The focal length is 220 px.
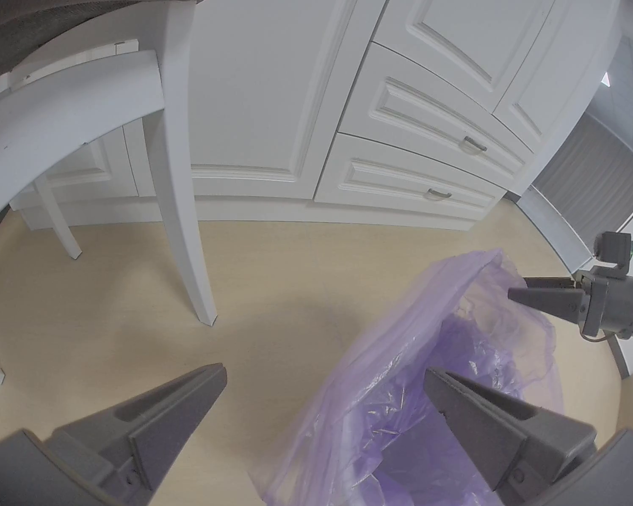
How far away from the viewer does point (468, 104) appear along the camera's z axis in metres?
0.394

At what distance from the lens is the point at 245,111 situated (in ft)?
1.108

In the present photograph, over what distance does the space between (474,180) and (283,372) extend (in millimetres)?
785

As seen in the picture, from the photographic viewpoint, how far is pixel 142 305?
0.343m

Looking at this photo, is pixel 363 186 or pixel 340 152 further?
pixel 363 186

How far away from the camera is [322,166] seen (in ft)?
1.546

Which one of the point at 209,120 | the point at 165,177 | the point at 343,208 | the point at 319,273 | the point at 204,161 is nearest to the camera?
the point at 165,177

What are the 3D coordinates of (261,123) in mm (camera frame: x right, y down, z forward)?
(-101, -236, 364)

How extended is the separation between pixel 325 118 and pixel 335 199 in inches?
8.40

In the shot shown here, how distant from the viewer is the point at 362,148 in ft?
1.492

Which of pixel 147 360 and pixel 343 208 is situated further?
pixel 343 208

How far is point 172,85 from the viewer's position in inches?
4.19

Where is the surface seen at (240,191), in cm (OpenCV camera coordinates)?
(-16.9, -13.8, 46.6)

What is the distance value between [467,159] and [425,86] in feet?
0.947

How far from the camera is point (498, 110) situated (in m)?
0.412

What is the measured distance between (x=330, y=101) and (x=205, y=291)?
15.17 inches

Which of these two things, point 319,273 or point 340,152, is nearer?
point 340,152

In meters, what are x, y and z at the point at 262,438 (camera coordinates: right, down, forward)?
(-0.086, 0.281, 0.265)

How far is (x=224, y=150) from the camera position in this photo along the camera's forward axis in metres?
0.386

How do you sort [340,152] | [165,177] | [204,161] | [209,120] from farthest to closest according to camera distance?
1. [340,152]
2. [204,161]
3. [209,120]
4. [165,177]

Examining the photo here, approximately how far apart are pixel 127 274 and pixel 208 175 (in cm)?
26.6

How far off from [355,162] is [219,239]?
36.2 centimetres

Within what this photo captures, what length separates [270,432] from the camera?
27.4cm
